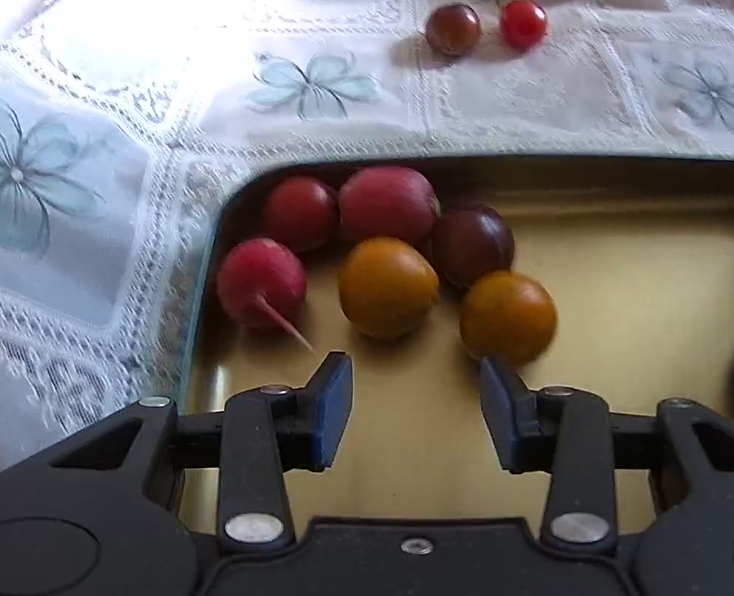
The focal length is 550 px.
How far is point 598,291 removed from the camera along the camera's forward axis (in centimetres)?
23.8

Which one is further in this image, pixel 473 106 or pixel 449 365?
pixel 473 106

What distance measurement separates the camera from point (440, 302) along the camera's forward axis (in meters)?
0.240

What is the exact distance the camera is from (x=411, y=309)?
0.710ft

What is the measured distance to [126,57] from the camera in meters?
0.270

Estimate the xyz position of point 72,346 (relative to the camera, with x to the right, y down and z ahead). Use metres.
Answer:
(-0.111, 0.021, 0.187)

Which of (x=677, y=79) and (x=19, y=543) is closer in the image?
(x=19, y=543)

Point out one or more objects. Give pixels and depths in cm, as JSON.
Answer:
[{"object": "gold tray", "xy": [636, 273], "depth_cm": 24.1}, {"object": "dark plum", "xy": [473, 245], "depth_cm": 22.5}, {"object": "orange tomato", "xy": [508, 319], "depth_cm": 20.3}]

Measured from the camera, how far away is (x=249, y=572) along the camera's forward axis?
0.057 meters

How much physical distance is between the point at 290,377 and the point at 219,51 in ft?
0.729

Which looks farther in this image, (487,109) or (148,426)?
(487,109)

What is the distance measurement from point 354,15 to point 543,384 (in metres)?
0.287

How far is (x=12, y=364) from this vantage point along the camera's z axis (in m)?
0.166

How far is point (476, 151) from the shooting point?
0.241 m

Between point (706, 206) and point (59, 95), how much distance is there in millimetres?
341

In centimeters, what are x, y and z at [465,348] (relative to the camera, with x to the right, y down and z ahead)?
(4.1, 2.2, 23.0)

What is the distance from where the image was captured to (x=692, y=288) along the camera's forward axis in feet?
0.773

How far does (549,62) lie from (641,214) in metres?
0.138
